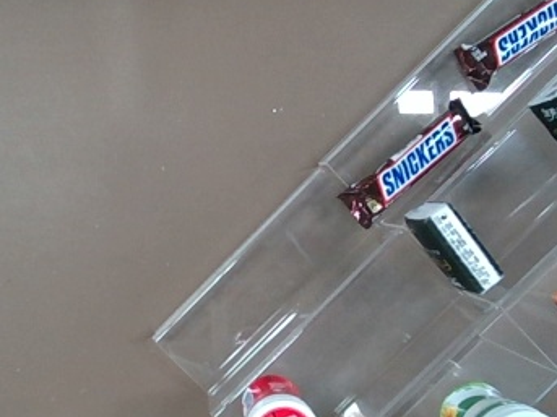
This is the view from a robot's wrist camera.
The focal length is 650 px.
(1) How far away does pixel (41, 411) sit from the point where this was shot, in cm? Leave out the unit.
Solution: 58.2
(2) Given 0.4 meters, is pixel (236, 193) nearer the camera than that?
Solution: No
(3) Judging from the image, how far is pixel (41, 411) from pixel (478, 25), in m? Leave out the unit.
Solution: 0.546
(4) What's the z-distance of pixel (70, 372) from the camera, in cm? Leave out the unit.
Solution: 58.5
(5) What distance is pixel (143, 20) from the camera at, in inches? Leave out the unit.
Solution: 23.5
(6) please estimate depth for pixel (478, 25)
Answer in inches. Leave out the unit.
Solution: 25.1
